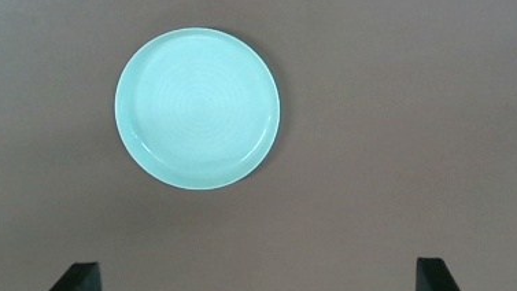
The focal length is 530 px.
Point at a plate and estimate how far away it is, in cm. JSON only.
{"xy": [198, 111], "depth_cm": 61.2}
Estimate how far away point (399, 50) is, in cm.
60.4
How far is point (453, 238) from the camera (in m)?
0.64
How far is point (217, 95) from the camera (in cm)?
60.9
